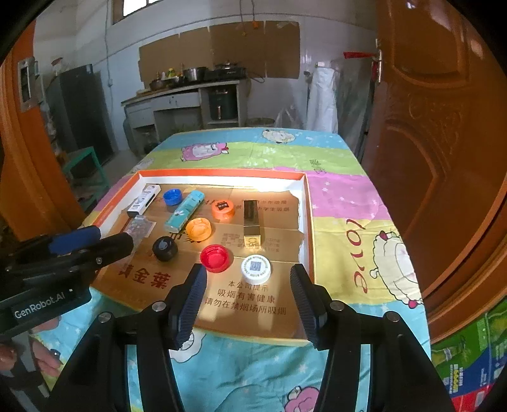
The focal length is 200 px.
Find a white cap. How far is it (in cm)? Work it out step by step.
Location: (256, 268)
Edges: (241, 269), (270, 269)
Size in pixels = 270 - 241 = 29 px
Real size ≈ 2.9 cm
Distance = focal length × real size / size in pixels = 200 × 2.9 / 29 = 20.0 cm
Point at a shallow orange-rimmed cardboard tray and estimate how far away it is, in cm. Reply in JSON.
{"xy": [240, 309], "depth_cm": 16.9}
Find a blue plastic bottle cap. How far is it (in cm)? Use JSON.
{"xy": [173, 196], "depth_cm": 29.2}
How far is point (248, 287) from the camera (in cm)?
18.6
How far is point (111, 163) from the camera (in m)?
2.039
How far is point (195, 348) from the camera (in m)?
0.142
